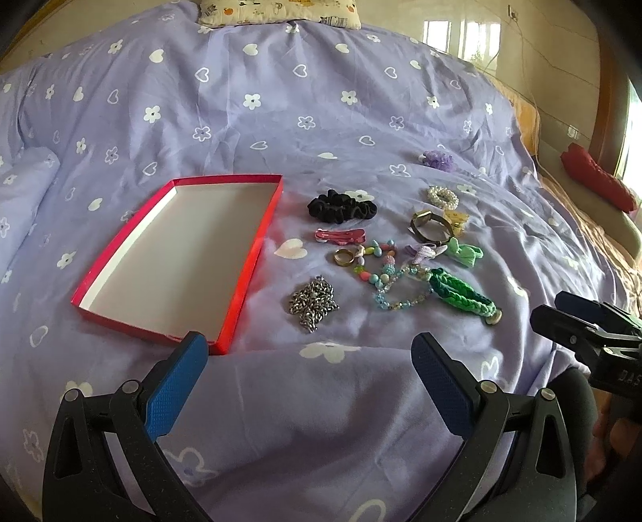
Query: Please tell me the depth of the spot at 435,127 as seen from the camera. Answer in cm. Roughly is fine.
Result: From the lens, the spot at 435,127 is about 55 centimetres away.
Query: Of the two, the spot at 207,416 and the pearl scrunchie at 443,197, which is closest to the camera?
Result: Looking at the spot at 207,416 and the pearl scrunchie at 443,197, what sits nearer the lens is the spot at 207,416.
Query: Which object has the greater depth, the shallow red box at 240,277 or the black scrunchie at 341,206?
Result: As for the shallow red box at 240,277 and the black scrunchie at 341,206, the farther away is the black scrunchie.
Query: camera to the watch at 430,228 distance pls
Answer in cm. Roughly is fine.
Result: The watch at 430,228 sits 32 centimetres from the camera.
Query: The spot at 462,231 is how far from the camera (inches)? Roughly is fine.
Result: The distance between the lens and the spot at 462,231 is 12 inches.
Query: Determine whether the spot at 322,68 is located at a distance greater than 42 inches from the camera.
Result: Nope
